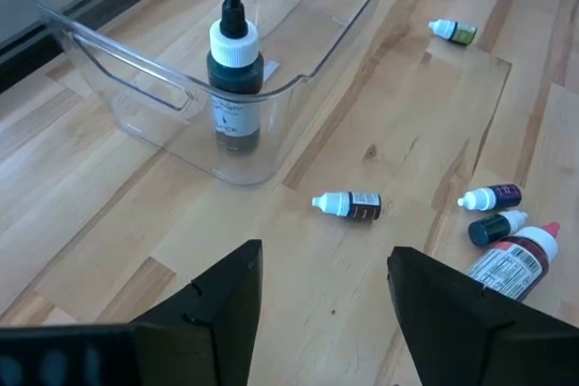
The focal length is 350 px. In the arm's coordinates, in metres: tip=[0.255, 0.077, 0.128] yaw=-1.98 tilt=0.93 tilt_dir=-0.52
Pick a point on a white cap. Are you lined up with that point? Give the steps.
White cap: at (234, 52)
Spot straight below the gripper: (287, 338)
Offset right in the picture ~ -0.042 m
Offset up in the picture ~ 0.130 m
Picture right, in the arm's axes = (cos(yaw), sin(yaw)) = (cos(-1.98), sin(-1.98)) = (-0.398, -0.917)
Picture up, in the arm's axes = (-sin(yaw), cos(yaw)) = (0.917, -0.398)
Move = offset right * picture right + offset up * picture up = -0.042 * (-0.398, -0.917) + 0.130 * (0.917, -0.398) = (0.136, -0.013) m
Target = tip + move = (0.255, 0.077) + (0.136, -0.013) = (0.391, 0.064) m
Length of the move = sqrt(0.136**2 + (-0.013)**2) = 0.137 m
Lined up (within 0.02 m)? 0.137 >= 0.02, so no
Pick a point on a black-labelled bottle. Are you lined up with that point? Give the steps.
Black-labelled bottle: at (355, 205)
Spot straight below the gripper: (287, 338)
Offset right in the picture ~ 0.045 m
Offset up in the picture ~ 0.085 m
Picture right, in the arm's axes = (cos(yaw), sin(yaw)) = (cos(-1.98), sin(-1.98)) = (-0.398, -0.917)
Picture up, in the arm's axes = (-sin(yaw), cos(yaw)) = (0.917, -0.398)
Move = offset right * picture right + offset up * picture up = 0.045 * (-0.398, -0.917) + 0.085 * (0.917, -0.398) = (0.060, -0.075) m
Target = tip + move = (0.255, 0.077) + (0.060, -0.075) = (0.315, 0.002) m
Length of the move = sqrt(0.060**2 + (-0.075)**2) = 0.096 m
Lined up (within 0.02 m)? 0.096 >= 0.02, so no
